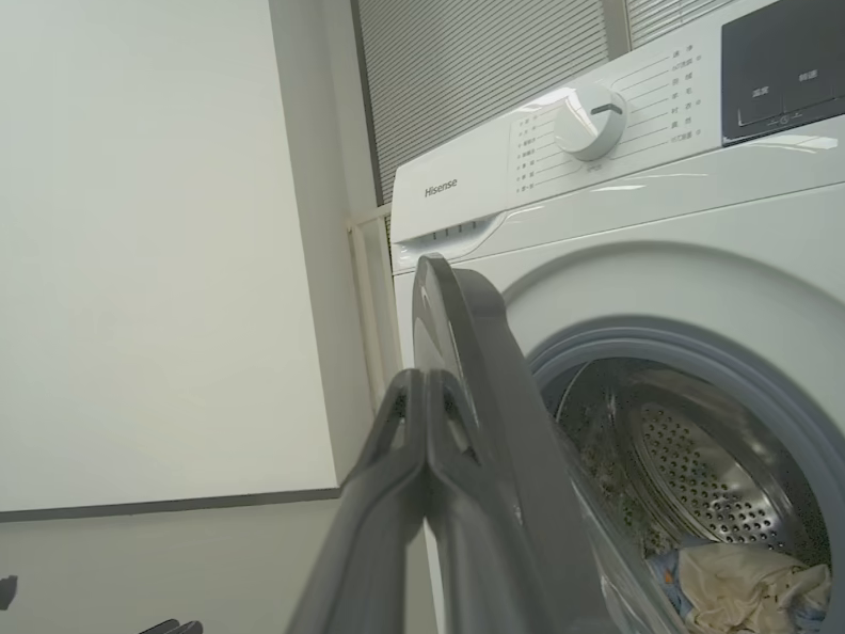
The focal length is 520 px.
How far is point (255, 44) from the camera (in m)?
1.578
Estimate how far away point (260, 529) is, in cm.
151.6
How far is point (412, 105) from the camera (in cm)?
182.2
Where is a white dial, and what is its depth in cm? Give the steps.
Pixel: (587, 127)
Endpoints: (572, 154), (607, 88)
Span in pixels = sqrt((607 - 572)^2 + (154 - 88)^2) = 75 px
Physical span ≈ 5.5 cm
Depth = focal length * physical span / span in pixels = 520 * 5.5 / 75 = 38.1 cm
